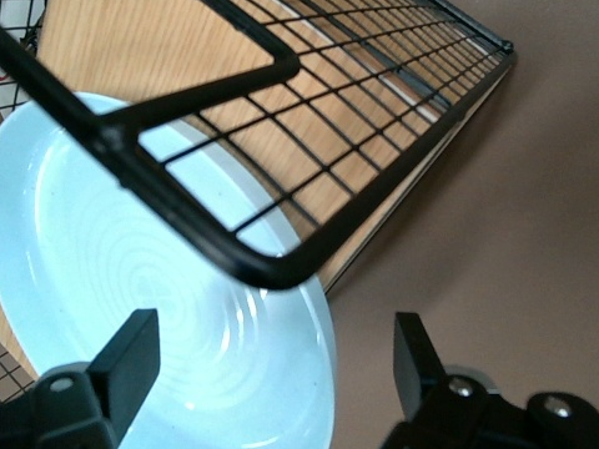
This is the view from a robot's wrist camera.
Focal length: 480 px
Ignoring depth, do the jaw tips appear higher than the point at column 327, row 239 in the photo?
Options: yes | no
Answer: no
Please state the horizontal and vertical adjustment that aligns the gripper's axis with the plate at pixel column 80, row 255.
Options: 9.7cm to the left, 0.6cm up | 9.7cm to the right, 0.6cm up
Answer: 9.7cm to the left, 0.6cm up
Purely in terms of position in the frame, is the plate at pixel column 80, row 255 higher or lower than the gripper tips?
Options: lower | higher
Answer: higher
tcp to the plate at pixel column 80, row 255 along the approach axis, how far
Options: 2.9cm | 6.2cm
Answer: 6.2cm
